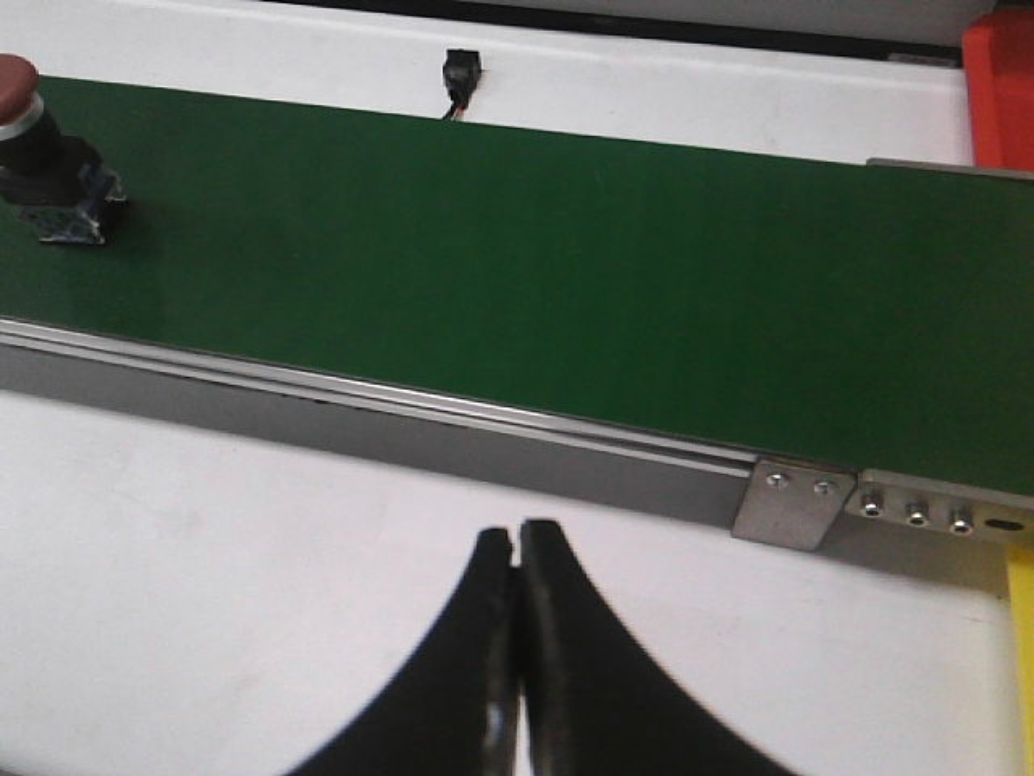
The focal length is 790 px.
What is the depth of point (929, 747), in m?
0.282
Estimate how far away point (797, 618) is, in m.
0.310
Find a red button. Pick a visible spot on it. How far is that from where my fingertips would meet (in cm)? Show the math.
Where the fingertips would meet: pixel (527, 586), depth ≈ 11.7 cm
Red button: pixel (20, 80), depth ≈ 29.3 cm
Forward = object depth − fingertip depth = 29.3 − 11.7 = 17.6 cm
Right of the fingertips ≈ -18.6 cm
Down from the fingertips ≈ -13.9 cm
Total distance = √(forward² + right² + down²) = √(17.6² + (-18.6)² + (-13.9)²) = 29.1 cm
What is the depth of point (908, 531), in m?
0.323
